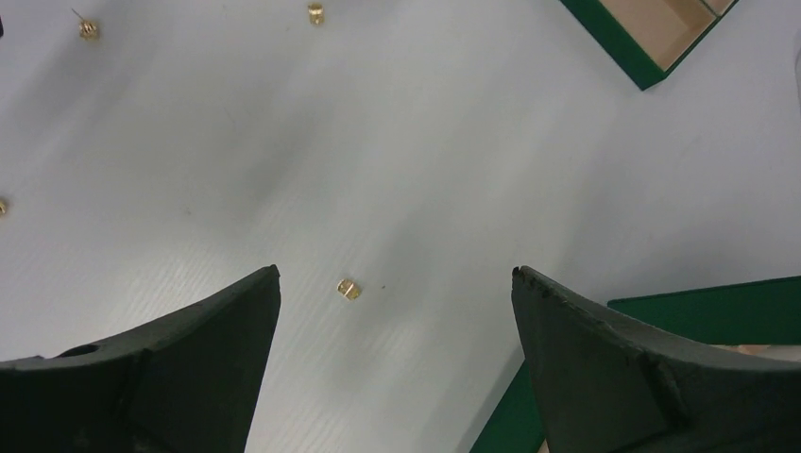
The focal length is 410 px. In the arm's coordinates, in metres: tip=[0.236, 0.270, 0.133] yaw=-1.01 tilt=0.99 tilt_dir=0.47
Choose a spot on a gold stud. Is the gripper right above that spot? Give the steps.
Gold stud: pixel (349, 290)
Going straight down, the gripper lands at: (369, 270)
Error right in the picture ≈ -0.014 m
Error up in the picture ≈ -0.013 m
Picture right, in the arm's axes = (cos(yaw), sin(yaw)) = (cos(-1.01), sin(-1.01)) = (0.532, -0.847)
Picture up, in the arm's axes = (-sin(yaw), cos(yaw)) = (0.847, 0.532)
Move = error right · picture right + error up · picture up = -0.014 · (0.532, -0.847) + (-0.013) · (0.847, 0.532) = (-0.018, 0.005) m
Goal = tip + move = (0.236, 0.270) + (-0.018, 0.005) = (0.218, 0.275) m
Length of the move = √((-0.018)² + 0.005²) = 0.019 m
Lined up (within 0.02 m)? 0.019 < 0.02, so yes
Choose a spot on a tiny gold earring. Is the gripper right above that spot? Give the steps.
Tiny gold earring: pixel (87, 28)
Going straight down, the gripper lands at: (369, 270)
Error right in the picture ≈ -0.179 m
Error up in the picture ≈ 0.150 m
Picture right, in the arm's axes = (cos(yaw), sin(yaw)) = (cos(-1.01), sin(-1.01)) = (0.532, -0.847)
Picture up, in the arm's axes = (-sin(yaw), cos(yaw)) = (0.847, 0.532)
Move = error right · picture right + error up · picture up = -0.179 · (0.532, -0.847) + 0.150 · (0.847, 0.532) = (0.032, 0.231) m
Goal = tip + move = (0.236, 0.270) + (0.032, 0.231) = (0.268, 0.501) m
Length of the move = √(0.032² + 0.231²) = 0.233 m
Lined up (within 0.02 m)? 0.233 ≥ 0.02, so no
